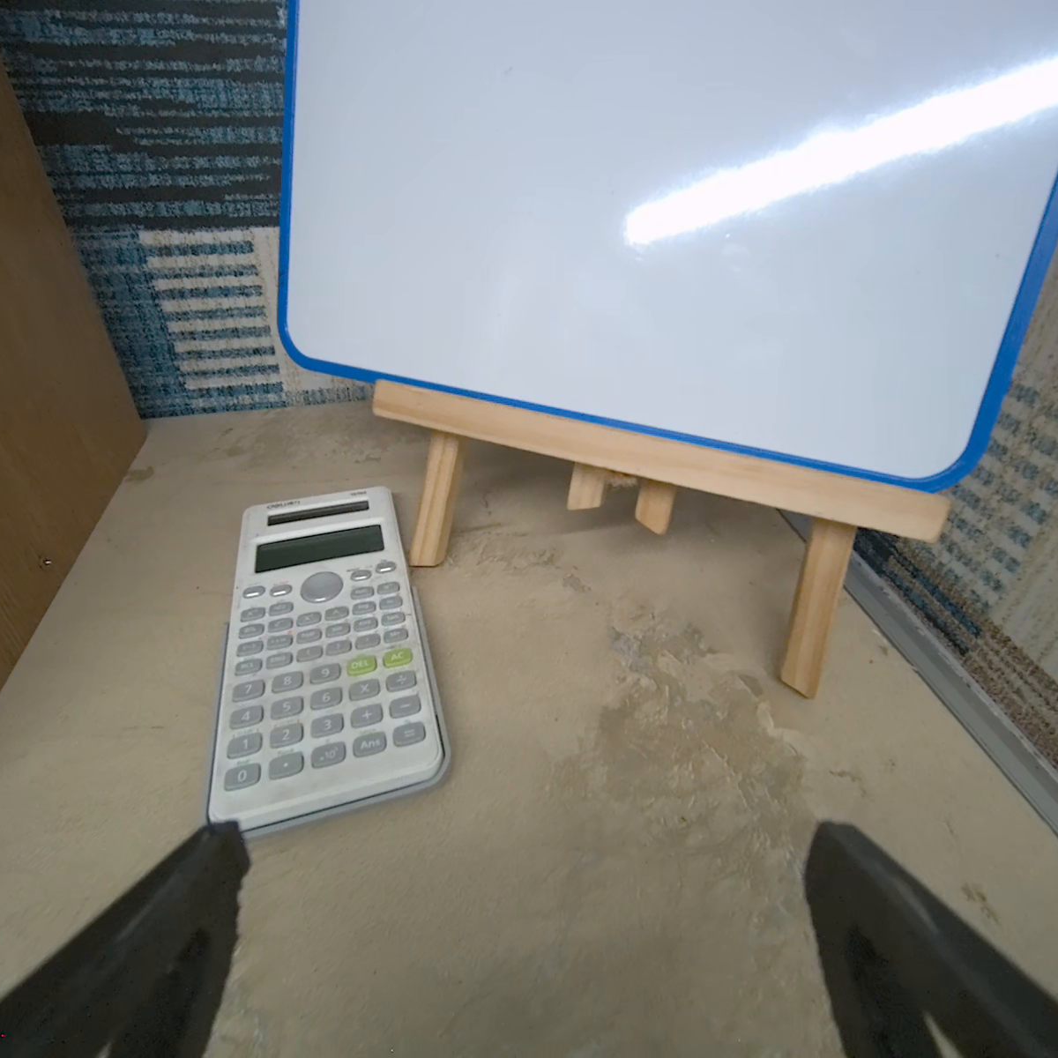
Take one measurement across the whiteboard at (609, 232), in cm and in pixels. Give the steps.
Real size ≈ 29.6 cm
Edges: (283, 222), (1053, 246)
Apparent size = √((1053 − 283)² + (246 − 222)²) = 770 px
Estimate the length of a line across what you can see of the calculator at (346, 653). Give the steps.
Real size ≈ 8.0 cm
Edges: (221, 674), (426, 640)
Apparent size = √((426 − 221)² + (674 − 640)²) = 208 px
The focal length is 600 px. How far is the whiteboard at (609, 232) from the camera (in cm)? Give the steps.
Depth = focal length × real size / apparent size = 600 × 29.6 / 770 = 23.1 cm
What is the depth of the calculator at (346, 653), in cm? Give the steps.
Depth = focal length × real size / apparent size = 600 × 8.0 / 208 = 23.1 cm
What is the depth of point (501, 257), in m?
0.244
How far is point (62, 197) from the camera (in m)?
0.375
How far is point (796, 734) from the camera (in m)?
0.239
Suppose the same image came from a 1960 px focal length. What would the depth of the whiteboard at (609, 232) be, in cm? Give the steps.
Depth = focal length × real size / apparent size = 1960 × 29.6 / 770 = 75.3 cm
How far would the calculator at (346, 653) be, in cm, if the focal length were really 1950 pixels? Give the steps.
Depth = focal length × real size / apparent size = 1950 × 8.0 / 208 = 75.0 cm
